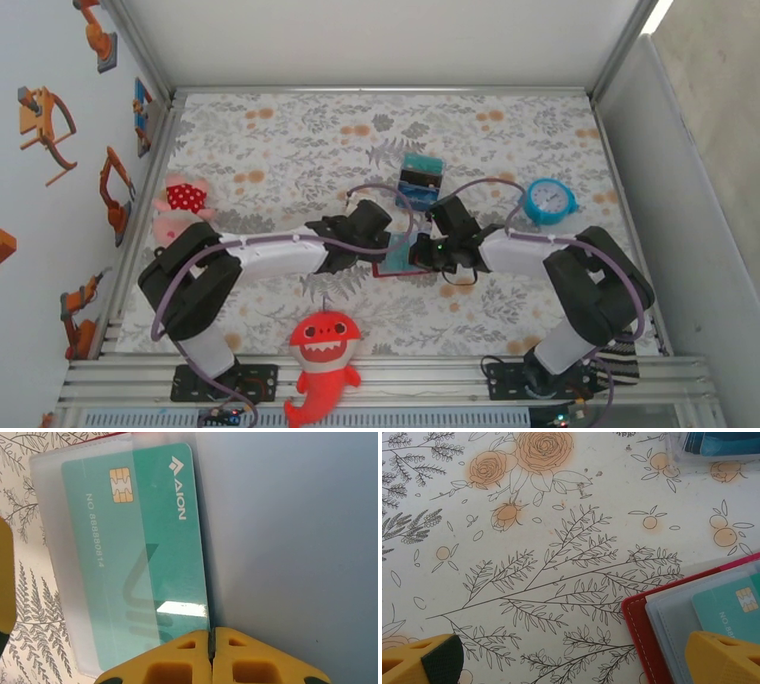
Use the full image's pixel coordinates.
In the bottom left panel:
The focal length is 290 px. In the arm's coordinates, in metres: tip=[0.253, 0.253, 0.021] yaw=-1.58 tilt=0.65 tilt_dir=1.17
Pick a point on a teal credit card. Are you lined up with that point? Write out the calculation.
Teal credit card: at (140, 562)
Spot straight below the gripper: (224, 635)
Gap right in the image ≈ -0.028 m
Gap up in the image ≈ 0.024 m
Image right, in the arm's axes = (cos(yaw), sin(yaw)) = (cos(-1.58), sin(-1.58)) = (-0.009, -1.000)
Image up, in the arm's axes = (-sin(yaw), cos(yaw)) = (1.000, -0.009)
Move = gap right * image right + gap up * image up = -0.028 * (-0.009, -1.000) + 0.024 * (1.000, -0.009) = (0.024, 0.028) m
Goal = tip + move = (0.253, 0.253) + (0.024, 0.028) = (0.277, 0.281) m
Distance to move = sqrt(0.024^2 + 0.028^2) = 0.037 m
Lined up (within 0.02 m)? 0.037 >= 0.02, so no
